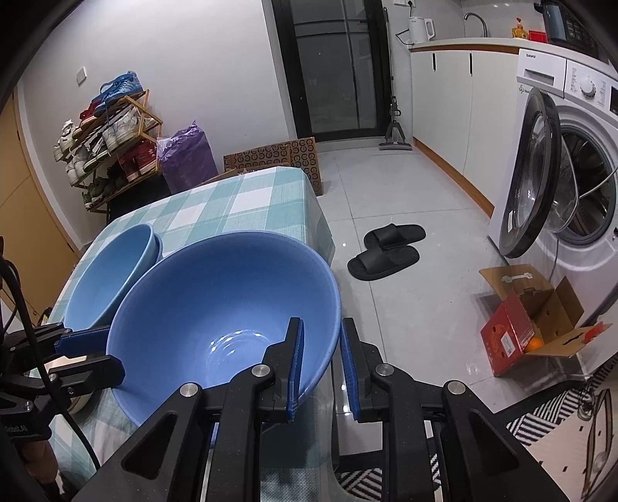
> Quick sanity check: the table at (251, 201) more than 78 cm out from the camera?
nope
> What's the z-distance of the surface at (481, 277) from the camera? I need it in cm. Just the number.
74.3
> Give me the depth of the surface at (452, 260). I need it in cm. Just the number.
82.1
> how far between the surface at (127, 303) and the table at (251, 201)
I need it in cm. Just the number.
31.6
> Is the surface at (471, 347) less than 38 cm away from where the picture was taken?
nope
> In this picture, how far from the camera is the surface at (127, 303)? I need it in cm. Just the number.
13.9
